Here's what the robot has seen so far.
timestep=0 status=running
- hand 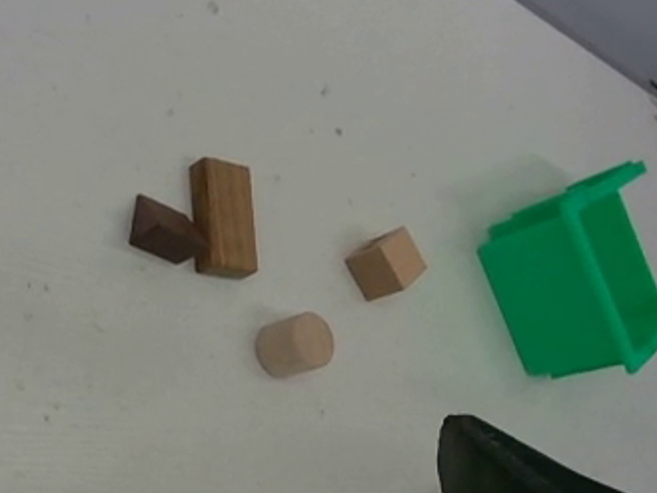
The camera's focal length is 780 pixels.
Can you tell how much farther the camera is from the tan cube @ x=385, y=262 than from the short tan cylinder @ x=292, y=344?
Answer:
Depth-wise, the tan cube @ x=385, y=262 exceeds the short tan cylinder @ x=292, y=344 by 68 millimeters.
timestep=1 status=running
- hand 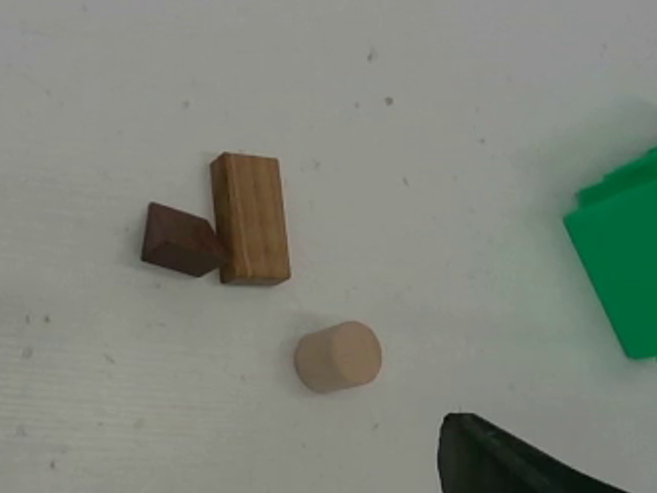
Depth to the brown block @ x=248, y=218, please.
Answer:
The brown block @ x=248, y=218 is at a depth of 355 millimeters.
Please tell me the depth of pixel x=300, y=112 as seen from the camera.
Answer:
The camera is separated from pixel x=300, y=112 by 411 millimeters.
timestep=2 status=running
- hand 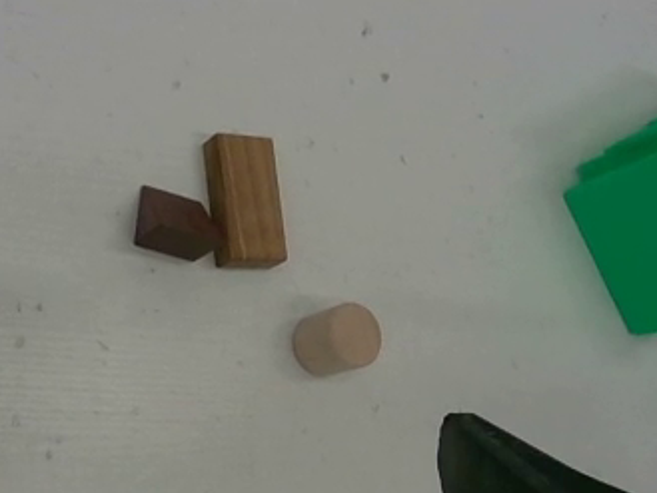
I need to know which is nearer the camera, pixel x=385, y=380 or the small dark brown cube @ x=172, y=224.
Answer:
In the depth comparison of pixel x=385, y=380 and the small dark brown cube @ x=172, y=224, the closer one is the small dark brown cube @ x=172, y=224.
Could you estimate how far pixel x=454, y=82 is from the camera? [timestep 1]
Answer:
The estimated depth of pixel x=454, y=82 from the camera is 487 millimeters.
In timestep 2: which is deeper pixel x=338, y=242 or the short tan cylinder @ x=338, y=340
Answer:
Of pixel x=338, y=242 and the short tan cylinder @ x=338, y=340, the more remote from the camera is pixel x=338, y=242.
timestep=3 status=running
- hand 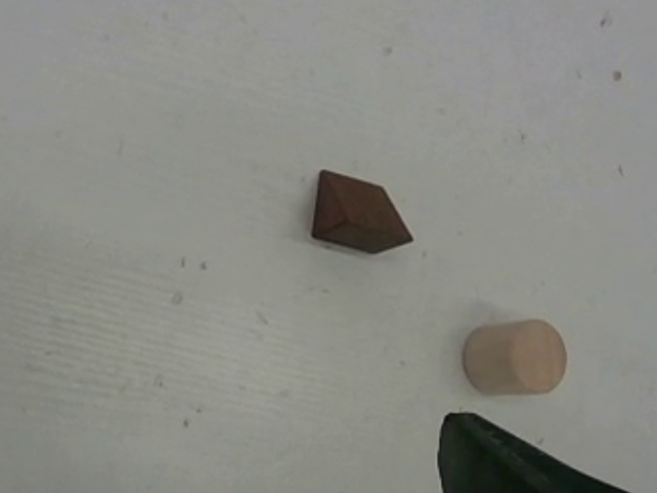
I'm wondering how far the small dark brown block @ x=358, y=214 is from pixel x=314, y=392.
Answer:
The straight-line distance between pixel x=314, y=392 and the small dark brown block @ x=358, y=214 is 70 millimeters.
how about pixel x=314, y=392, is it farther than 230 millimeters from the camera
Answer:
yes
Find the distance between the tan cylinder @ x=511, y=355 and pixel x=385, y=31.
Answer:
Taking depth into account, the tan cylinder @ x=511, y=355 and pixel x=385, y=31 are 145 millimeters apart.
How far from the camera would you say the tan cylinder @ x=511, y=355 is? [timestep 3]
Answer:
The estimated depth of the tan cylinder @ x=511, y=355 from the camera is 309 millimeters.
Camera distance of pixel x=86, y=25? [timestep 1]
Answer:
Pixel x=86, y=25 appears at a camera distance of 353 millimeters.
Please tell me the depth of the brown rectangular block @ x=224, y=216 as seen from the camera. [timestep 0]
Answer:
Measured from the camera, the brown rectangular block @ x=224, y=216 is 398 millimeters away.
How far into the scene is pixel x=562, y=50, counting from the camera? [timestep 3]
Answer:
The estimated depth of pixel x=562, y=50 from the camera is 388 millimeters.
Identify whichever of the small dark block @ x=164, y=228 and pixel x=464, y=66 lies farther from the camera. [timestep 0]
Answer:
Of the small dark block @ x=164, y=228 and pixel x=464, y=66, the more distant from the viewpoint is pixel x=464, y=66.
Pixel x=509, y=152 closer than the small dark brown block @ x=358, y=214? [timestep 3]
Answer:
no
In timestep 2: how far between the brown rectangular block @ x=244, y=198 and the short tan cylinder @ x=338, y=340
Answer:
The brown rectangular block @ x=244, y=198 and the short tan cylinder @ x=338, y=340 sit about 75 millimeters from each other.
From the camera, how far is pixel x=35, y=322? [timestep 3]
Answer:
In camera coordinates, pixel x=35, y=322 has a depth of 254 millimeters.
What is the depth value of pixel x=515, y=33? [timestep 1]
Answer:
The camera depth at pixel x=515, y=33 is 536 millimeters.
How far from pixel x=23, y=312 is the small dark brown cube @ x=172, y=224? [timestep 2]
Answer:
The distance separating the small dark brown cube @ x=172, y=224 and pixel x=23, y=312 is roughly 70 millimeters.
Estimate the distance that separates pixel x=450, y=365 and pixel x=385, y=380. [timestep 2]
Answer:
Going straight from pixel x=450, y=365 to pixel x=385, y=380 covers 45 millimeters.
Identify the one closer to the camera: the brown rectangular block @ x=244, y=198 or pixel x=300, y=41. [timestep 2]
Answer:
Comparing the brown rectangular block @ x=244, y=198 and pixel x=300, y=41, the smaller distance from the camera belongs to the brown rectangular block @ x=244, y=198.
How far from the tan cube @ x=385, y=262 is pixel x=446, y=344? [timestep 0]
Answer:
The real-world distance between pixel x=446, y=344 and the tan cube @ x=385, y=262 is approximately 96 millimeters.
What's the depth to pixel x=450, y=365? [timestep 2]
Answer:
Pixel x=450, y=365 lies at roughly 415 millimeters from the camera.
